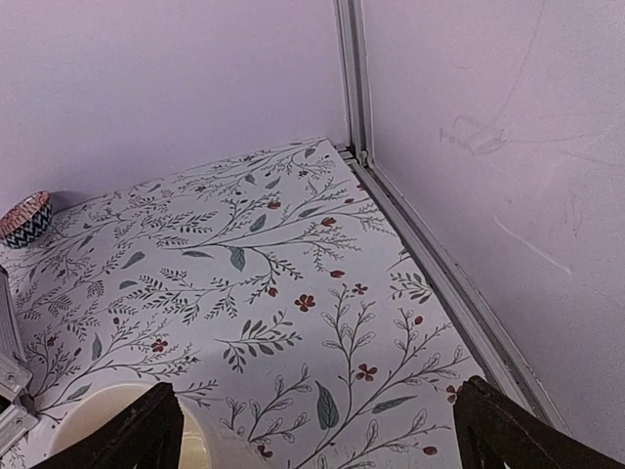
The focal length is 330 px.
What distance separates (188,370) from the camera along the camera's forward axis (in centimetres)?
22.3

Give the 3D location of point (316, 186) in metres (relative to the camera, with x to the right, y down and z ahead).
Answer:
(0.003, -0.057, 0.404)

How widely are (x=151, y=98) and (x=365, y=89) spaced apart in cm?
31.3

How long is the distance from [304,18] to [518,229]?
1.266 ft

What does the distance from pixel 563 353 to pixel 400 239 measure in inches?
7.63

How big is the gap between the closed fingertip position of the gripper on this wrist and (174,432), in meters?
0.049

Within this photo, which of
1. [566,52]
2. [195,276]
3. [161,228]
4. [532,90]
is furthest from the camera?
[161,228]

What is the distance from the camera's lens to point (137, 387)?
126mm

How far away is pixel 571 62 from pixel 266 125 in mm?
423

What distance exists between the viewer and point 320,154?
0.468 meters

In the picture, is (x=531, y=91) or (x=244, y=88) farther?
(x=244, y=88)

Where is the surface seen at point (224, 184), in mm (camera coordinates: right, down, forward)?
(-123, -66, 440)

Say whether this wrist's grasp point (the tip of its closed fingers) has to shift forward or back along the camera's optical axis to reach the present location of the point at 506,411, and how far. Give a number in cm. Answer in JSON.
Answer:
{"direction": "back", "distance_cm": 2.6}

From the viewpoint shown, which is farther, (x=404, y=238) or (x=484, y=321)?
(x=404, y=238)

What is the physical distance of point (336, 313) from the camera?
25.3 centimetres

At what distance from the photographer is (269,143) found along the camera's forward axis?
503mm

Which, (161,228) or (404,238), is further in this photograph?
(161,228)

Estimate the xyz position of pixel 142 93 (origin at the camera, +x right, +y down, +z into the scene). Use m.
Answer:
(-0.248, -0.201, 0.408)

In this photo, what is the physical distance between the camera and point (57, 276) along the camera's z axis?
0.330 metres

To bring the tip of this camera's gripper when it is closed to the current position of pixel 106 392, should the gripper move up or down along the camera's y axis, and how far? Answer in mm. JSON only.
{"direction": "down", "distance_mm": 22}

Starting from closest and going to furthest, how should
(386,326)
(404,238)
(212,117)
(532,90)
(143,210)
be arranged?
(532,90), (386,326), (404,238), (143,210), (212,117)

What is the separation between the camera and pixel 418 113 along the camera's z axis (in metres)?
0.336

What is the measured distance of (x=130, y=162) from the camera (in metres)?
0.462

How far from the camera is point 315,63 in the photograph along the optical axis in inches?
17.50

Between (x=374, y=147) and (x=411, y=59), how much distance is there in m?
0.183

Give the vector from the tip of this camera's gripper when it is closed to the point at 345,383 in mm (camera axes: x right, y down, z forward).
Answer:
(19, 47, 112)

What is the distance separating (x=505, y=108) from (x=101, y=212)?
0.520m
